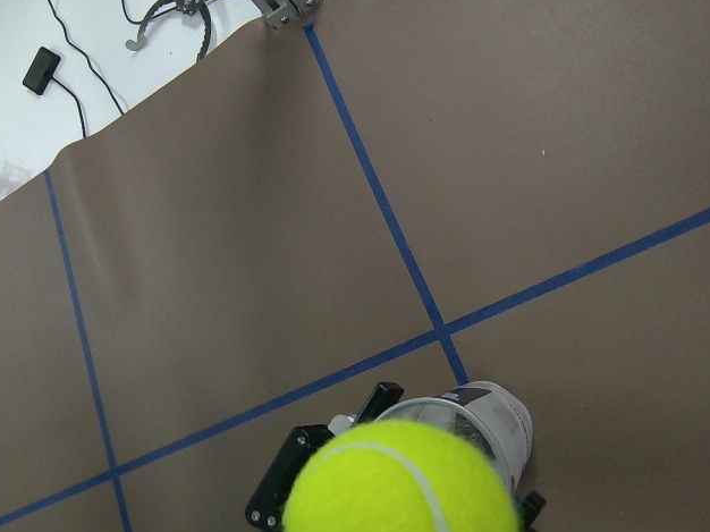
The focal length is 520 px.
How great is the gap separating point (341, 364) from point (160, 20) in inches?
24.21

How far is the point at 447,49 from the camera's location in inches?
19.62

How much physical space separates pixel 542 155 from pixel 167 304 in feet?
1.37

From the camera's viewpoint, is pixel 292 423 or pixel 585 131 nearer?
pixel 585 131

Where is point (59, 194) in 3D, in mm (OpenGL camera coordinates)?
(-379, 92, -669)

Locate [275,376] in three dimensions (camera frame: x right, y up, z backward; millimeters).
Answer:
(-79, -109, -520)

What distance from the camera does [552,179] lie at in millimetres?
446

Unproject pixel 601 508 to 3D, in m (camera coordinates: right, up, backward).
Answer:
(0.189, -0.186, -0.400)

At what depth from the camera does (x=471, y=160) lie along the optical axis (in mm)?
475

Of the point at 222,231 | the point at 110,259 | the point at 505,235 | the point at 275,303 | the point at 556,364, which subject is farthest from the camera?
the point at 110,259

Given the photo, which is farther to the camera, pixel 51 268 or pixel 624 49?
pixel 51 268

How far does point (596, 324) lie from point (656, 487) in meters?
0.12

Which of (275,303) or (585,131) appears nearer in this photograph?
(585,131)

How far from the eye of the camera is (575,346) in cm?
42.2

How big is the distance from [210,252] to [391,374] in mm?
241

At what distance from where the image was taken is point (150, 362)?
580 millimetres

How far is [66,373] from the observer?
0.62 m

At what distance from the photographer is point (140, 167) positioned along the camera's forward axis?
2.046 feet

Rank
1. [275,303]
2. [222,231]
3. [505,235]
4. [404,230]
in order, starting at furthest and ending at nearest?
[222,231]
[275,303]
[404,230]
[505,235]

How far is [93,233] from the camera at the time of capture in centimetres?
63.8

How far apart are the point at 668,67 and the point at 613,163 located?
0.09 metres

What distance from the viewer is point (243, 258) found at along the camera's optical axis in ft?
1.81

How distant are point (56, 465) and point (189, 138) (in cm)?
41.3
